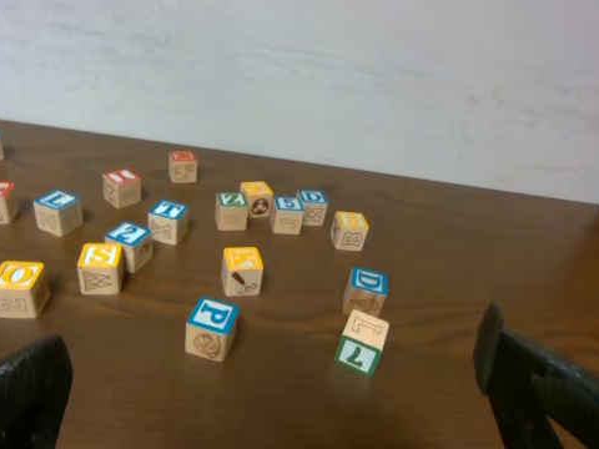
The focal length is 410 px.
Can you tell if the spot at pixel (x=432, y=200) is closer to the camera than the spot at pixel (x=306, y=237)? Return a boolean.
False

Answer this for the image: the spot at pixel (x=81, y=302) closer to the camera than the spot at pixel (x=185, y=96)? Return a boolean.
True

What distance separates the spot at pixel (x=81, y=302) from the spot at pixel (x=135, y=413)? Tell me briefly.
0.110 m or so.

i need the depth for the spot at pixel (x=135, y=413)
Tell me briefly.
Estimated at 0.242 m.

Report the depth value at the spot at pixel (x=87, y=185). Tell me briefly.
Roughly 0.453 m.

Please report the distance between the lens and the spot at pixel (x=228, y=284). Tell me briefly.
That's 0.338 m.

